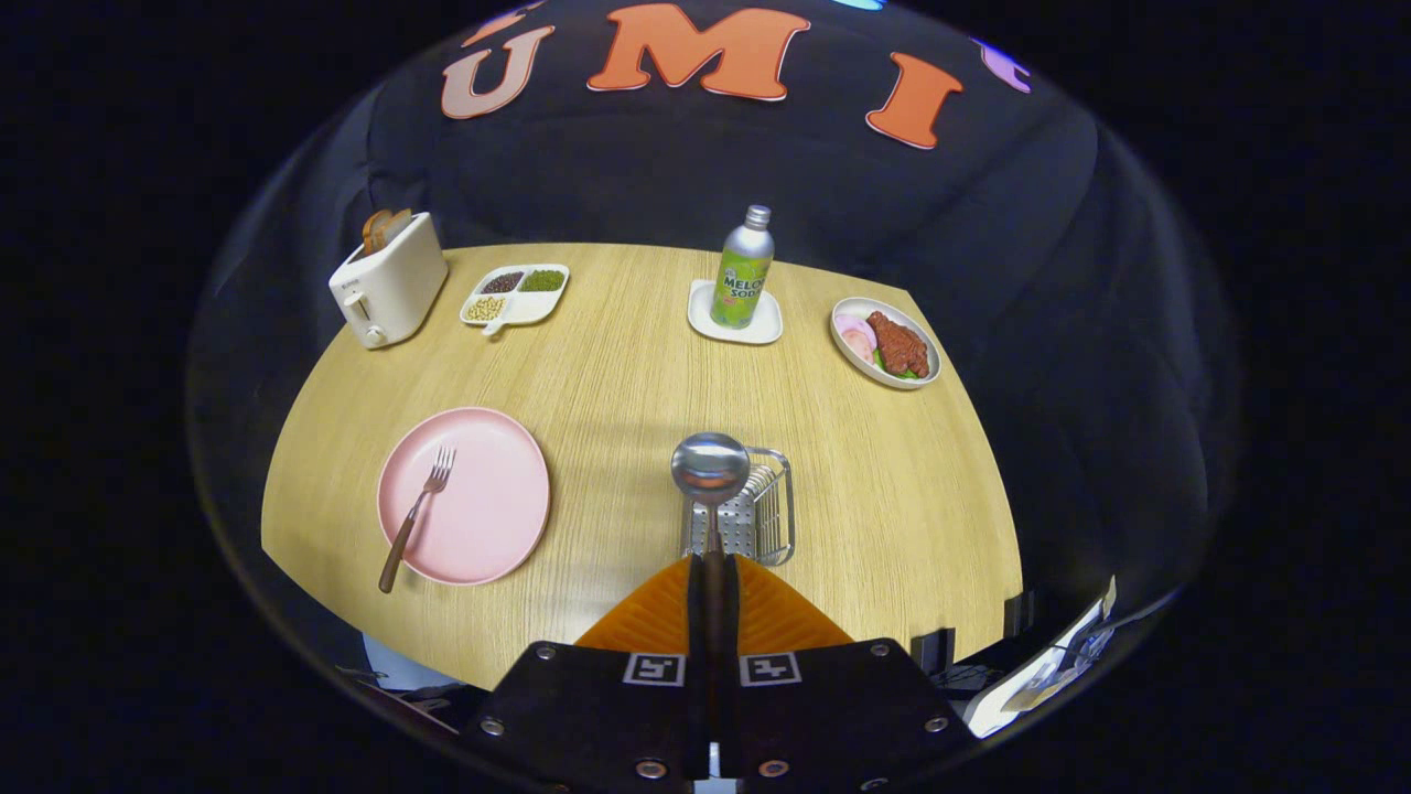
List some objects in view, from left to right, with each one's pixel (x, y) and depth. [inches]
pink plate: [492, 511]; 11.1 in
white divided dish: [521, 308]; 17.1 in
green bottle: [746, 260]; 14.7 in
white divided dish: [765, 326]; 19.2 in
brown meat piece: [901, 350]; 18.4 in

